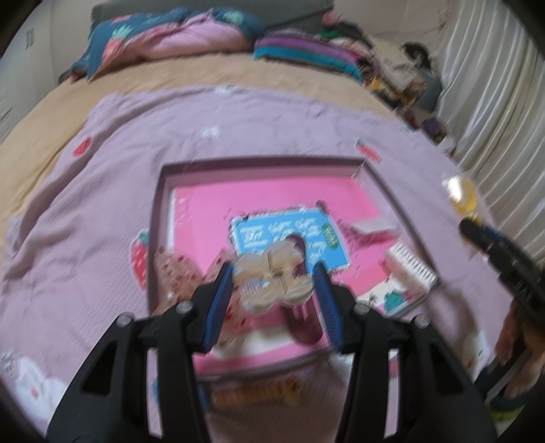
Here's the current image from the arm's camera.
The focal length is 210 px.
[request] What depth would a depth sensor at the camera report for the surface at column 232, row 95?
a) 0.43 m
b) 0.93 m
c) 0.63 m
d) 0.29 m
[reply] a)
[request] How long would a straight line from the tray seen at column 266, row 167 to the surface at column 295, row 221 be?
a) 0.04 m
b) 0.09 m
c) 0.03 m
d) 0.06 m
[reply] b)
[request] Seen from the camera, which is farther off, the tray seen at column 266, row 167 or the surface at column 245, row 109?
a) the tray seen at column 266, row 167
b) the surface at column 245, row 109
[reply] b)
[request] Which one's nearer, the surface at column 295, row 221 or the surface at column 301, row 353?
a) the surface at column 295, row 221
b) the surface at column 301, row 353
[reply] b)
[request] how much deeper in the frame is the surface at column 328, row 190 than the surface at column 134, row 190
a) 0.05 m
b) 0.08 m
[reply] b)
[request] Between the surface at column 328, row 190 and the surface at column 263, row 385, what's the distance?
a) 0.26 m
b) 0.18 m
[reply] a)
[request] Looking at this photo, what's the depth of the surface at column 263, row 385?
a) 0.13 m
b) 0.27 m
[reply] a)
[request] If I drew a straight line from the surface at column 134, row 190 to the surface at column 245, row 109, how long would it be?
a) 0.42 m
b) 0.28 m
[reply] b)
